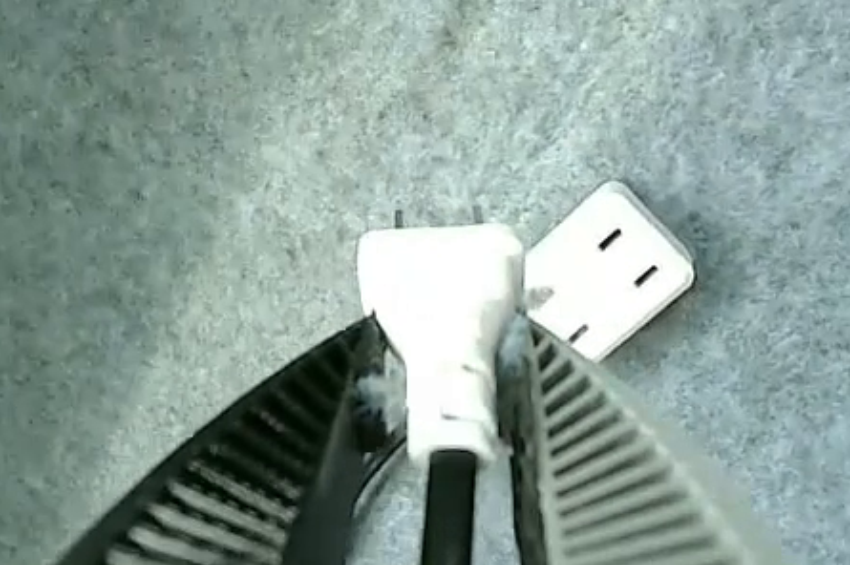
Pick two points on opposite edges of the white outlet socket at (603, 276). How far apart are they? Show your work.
True size ~ 3.1 cm
Opposite edges: (557, 226), (646, 324)
Size in pixels = sqrt((646 - 557)**2 + (324 - 226)**2) = 132 px
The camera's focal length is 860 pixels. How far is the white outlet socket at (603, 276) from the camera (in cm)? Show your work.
Depth = focal length * true size / size in pixels = 860 * 3.1 / 132 = 20.2 cm
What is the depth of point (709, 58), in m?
0.200
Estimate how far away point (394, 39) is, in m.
0.212
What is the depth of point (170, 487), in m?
0.093
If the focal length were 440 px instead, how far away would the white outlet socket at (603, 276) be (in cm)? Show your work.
Depth = focal length * true size / size in pixels = 440 * 3.1 / 132 = 10.3 cm
